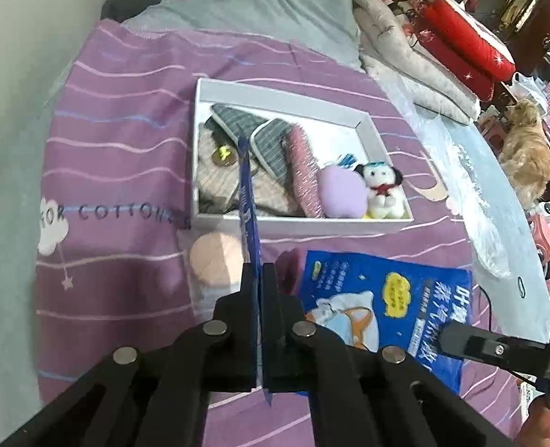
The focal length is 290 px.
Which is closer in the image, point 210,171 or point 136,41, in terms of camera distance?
point 210,171

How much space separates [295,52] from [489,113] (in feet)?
8.22

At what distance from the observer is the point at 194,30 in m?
0.38

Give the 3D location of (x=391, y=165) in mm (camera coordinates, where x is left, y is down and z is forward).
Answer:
(-165, -79, 377)

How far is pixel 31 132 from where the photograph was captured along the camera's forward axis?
23.2 centimetres

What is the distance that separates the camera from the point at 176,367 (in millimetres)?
63

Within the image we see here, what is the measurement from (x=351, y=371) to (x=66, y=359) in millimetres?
182

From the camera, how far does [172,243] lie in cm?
23.7

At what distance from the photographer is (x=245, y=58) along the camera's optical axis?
38.1 cm

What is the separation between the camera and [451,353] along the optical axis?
0.13 m

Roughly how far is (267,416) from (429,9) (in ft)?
3.06

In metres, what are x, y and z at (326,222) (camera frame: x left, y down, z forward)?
(-0.051, -0.001, 0.282)

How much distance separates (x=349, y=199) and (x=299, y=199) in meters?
0.07

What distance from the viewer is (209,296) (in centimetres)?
22.9

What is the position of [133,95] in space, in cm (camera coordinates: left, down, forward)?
(16.0, -14.5, 27.6)

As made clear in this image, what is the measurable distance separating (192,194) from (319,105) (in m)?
0.24

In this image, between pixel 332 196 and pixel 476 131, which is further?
pixel 476 131

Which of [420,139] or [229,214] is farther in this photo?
[420,139]

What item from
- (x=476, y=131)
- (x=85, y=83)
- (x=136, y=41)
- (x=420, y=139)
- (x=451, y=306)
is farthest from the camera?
(x=476, y=131)

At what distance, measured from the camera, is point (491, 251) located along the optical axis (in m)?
0.56

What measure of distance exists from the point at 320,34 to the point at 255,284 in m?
0.77

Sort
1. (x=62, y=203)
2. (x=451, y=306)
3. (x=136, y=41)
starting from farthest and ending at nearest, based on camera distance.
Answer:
(x=136, y=41)
(x=62, y=203)
(x=451, y=306)

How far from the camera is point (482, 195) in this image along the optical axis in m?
0.72
